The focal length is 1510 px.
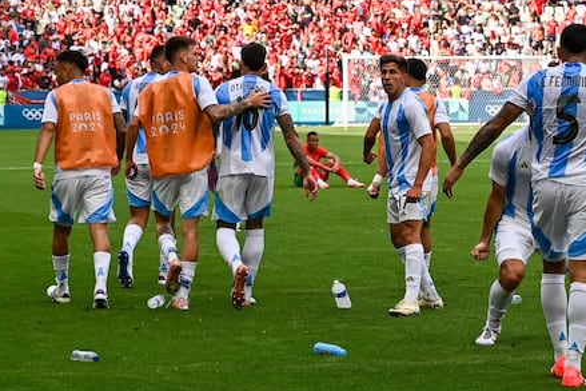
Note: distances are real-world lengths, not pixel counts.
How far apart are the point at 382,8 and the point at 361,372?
152 feet

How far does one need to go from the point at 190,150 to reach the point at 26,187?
1331cm

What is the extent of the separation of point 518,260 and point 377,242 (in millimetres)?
7603

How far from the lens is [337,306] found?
39.7ft

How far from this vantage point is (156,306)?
471 inches

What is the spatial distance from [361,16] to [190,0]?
6.15 meters

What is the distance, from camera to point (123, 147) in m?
12.5

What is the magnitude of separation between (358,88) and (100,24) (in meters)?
9.44

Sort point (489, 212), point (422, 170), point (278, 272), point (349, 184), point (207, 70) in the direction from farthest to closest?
point (207, 70) → point (349, 184) → point (278, 272) → point (422, 170) → point (489, 212)

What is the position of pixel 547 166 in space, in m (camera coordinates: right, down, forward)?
(1.47, -0.17, 8.83)

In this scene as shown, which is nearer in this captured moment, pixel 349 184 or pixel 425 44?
pixel 349 184

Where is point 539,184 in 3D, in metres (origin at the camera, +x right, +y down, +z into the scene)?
(1.43, -0.06, 8.88)

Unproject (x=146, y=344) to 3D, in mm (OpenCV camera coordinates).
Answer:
(-995, 1014, 10216)

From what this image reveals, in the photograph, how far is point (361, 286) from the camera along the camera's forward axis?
13.4 metres

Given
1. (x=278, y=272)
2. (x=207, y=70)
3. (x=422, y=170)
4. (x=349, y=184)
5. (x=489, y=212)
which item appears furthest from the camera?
(x=207, y=70)

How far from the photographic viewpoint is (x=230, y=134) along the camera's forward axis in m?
11.9

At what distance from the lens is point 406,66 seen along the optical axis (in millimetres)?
11808

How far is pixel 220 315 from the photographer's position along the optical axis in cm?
1162

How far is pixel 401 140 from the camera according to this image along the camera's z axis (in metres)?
11.9

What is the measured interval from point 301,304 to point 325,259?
331 centimetres

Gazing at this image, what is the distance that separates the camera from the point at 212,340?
10385 millimetres

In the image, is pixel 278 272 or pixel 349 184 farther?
pixel 349 184
